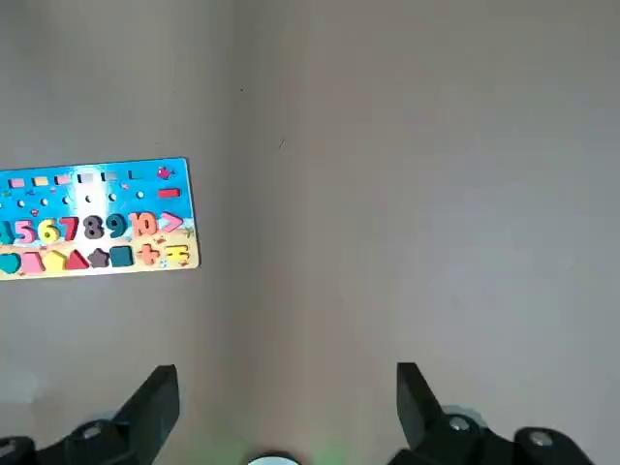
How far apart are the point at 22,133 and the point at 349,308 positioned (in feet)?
1.919

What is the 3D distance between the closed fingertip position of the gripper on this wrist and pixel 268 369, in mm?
527

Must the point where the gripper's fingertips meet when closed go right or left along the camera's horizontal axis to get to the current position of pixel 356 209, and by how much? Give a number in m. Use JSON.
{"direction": "right", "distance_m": 0.080}

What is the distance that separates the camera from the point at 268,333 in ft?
2.084

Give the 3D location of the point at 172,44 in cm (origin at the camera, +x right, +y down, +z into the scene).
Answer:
(-20.5, -28.3, 55.4)

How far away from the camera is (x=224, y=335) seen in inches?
25.04

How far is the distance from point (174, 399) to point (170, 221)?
0.487m

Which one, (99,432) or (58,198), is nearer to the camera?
(99,432)

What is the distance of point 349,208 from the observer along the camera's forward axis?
59.6 cm

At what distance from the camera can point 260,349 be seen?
64.0cm

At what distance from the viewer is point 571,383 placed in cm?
64.4

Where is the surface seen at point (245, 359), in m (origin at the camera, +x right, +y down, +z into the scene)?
(-0.113, 0.216, 0.644)

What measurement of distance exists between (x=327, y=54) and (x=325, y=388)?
0.545m

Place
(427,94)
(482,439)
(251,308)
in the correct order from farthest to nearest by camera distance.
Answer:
1. (251,308)
2. (427,94)
3. (482,439)

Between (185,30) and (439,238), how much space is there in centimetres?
50.2

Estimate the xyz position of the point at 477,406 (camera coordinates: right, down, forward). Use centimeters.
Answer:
(29.2, 30.3, 65.5)

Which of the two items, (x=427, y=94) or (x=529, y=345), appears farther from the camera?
(x=529, y=345)

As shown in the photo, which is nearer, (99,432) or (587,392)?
(99,432)

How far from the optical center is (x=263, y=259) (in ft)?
2.008

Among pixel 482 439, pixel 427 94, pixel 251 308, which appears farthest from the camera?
pixel 251 308

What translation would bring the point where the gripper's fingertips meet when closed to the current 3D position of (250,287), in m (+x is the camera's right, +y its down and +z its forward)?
(-0.092, 0.033, 0.465)

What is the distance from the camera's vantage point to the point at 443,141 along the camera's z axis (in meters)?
0.576

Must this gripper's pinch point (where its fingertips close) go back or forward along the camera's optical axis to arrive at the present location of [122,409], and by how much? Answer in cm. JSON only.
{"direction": "back", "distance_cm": 5.0}

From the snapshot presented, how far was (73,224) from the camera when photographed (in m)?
0.598

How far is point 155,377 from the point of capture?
139 mm

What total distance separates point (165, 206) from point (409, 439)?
0.551m

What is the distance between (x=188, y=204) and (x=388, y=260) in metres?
0.333
